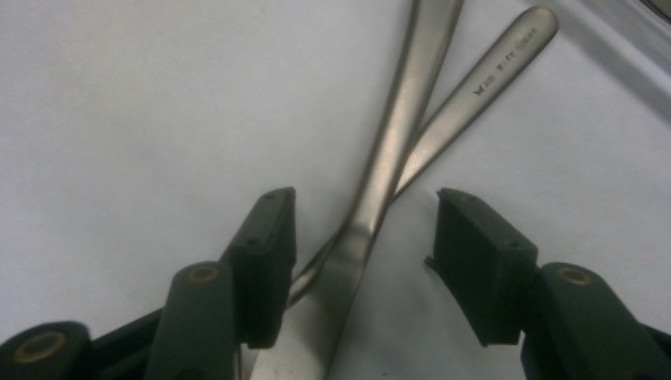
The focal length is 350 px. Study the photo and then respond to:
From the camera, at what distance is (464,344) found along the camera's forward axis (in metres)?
0.110

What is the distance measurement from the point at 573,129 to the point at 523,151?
18 millimetres

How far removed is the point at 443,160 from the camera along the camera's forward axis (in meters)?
0.114

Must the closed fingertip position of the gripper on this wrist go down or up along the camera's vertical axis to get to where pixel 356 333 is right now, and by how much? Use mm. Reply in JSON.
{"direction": "down", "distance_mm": 40}

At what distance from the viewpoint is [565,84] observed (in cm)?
11.3

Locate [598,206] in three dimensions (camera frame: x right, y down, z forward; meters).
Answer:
(0.085, 0.005, 0.110)

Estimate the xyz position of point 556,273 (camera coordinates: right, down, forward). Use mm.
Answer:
(42, 16, 65)

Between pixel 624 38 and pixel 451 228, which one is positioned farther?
pixel 624 38

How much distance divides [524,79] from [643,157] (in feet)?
0.148

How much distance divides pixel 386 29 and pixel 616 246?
10.3cm

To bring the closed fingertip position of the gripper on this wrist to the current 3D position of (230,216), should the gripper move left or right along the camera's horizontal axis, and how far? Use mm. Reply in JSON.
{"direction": "left", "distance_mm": 44}

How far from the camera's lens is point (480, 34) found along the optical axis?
0.115 metres

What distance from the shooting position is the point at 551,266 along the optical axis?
0.067 meters

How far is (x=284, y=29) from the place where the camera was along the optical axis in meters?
0.119

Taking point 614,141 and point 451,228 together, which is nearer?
point 451,228

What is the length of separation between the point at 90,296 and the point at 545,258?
0.152 metres

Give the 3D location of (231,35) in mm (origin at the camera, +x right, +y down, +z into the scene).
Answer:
(-36, -54, 119)

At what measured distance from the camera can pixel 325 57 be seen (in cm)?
11.7

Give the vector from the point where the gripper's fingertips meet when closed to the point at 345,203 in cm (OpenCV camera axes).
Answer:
(-0.5, -0.2, 0.3)

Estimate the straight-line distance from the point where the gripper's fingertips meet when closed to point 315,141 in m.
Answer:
0.028

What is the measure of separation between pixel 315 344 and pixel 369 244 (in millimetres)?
35

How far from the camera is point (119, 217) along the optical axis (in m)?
0.118

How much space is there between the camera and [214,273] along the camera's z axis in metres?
0.065

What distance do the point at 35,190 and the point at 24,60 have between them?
47 mm
